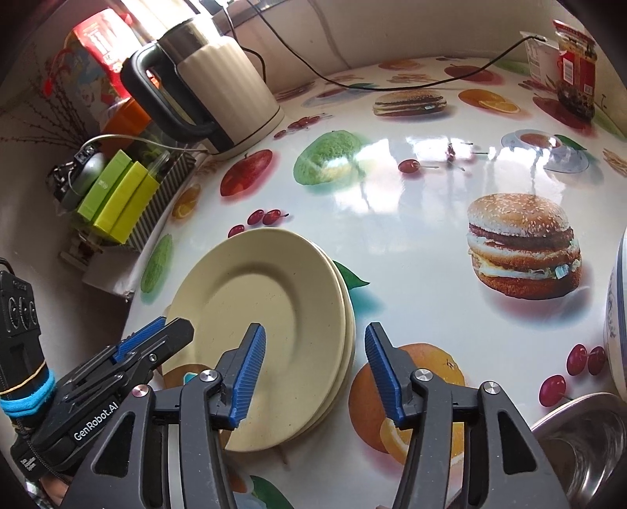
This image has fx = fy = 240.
Give a pixel on any plates, and its distance along the optical axis in inches. Answer None if you can't see it.
(274, 312), 5.6 inches

What's the distance to point (147, 275) from the camera position in inches? Just the number.
11.4

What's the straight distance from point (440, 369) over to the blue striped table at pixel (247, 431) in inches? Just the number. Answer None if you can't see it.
None

Where in the image do you see the table, and how far from the camera (in inches)? Answer None if you can't see it.
(412, 243), 5.9 inches

